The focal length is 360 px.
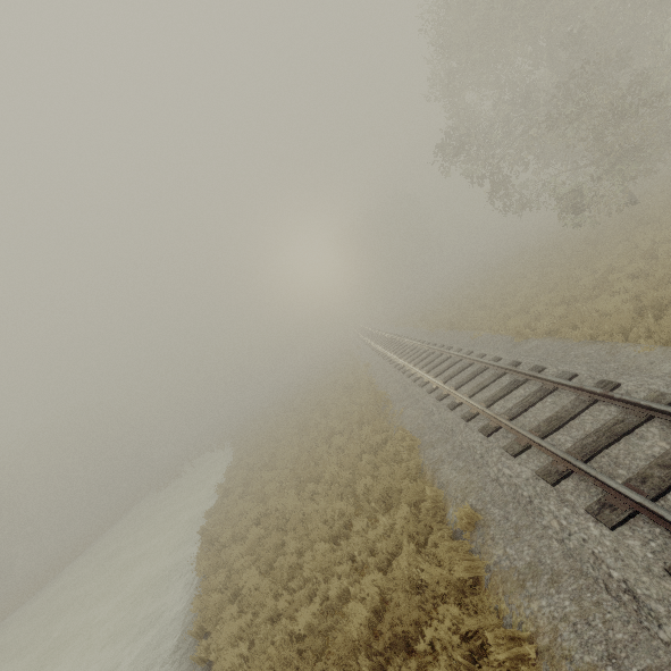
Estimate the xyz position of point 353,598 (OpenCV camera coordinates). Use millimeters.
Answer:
(361, 5070, 6908)

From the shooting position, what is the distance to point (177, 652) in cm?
969

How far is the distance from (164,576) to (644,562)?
59.9 feet

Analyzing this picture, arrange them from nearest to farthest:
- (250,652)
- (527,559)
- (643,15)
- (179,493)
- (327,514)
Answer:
(527,559) → (250,652) → (327,514) → (643,15) → (179,493)

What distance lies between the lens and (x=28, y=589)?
3303 centimetres

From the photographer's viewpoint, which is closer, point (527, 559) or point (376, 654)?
point (527, 559)

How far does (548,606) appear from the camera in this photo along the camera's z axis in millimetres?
4294

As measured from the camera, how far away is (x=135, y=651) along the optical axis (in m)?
11.5

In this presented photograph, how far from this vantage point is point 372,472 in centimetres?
1099

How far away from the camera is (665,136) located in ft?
63.6

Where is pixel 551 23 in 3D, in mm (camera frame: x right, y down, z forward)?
(9986, -14400, 16730)

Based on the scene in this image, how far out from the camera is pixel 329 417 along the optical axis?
2092 cm

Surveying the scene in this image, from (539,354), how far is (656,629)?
8118 millimetres

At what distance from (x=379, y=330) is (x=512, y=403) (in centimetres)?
3360

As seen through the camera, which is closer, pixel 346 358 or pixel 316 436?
pixel 316 436

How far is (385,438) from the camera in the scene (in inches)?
518

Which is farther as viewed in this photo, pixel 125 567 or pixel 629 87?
pixel 125 567

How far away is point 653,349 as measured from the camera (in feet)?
24.7

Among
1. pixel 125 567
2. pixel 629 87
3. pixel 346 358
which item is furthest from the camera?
pixel 346 358
